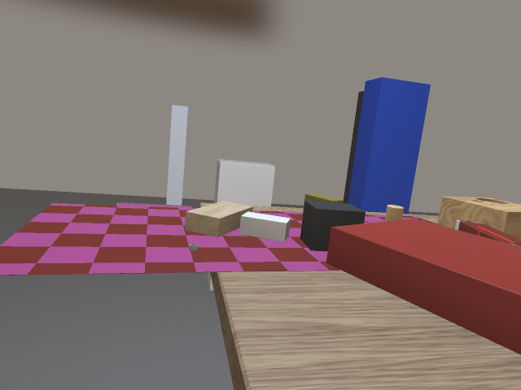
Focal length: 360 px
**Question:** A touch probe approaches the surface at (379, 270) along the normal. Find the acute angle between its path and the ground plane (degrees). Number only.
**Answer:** 0

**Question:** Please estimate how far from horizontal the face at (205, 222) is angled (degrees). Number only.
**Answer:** 90

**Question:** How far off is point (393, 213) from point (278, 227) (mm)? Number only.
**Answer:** 254

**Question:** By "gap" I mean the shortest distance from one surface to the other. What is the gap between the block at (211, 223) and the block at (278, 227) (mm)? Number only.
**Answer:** 10

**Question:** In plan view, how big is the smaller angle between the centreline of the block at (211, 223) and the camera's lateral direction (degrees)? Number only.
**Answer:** 67

